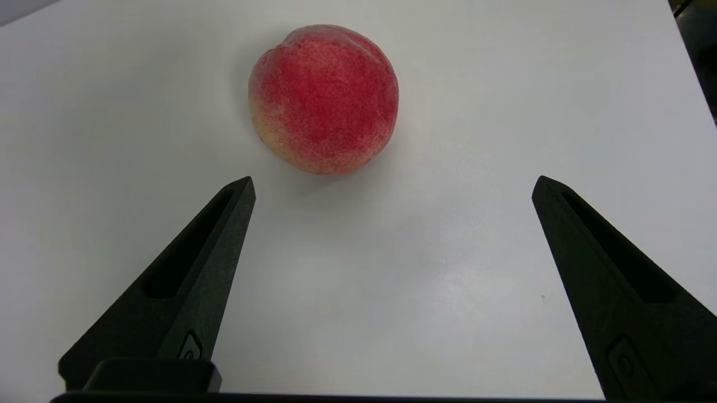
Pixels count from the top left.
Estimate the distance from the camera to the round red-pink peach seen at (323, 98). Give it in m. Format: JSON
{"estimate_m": 0.149}
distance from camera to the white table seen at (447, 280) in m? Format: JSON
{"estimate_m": 0.239}
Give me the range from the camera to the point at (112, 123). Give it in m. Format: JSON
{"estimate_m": 0.222}
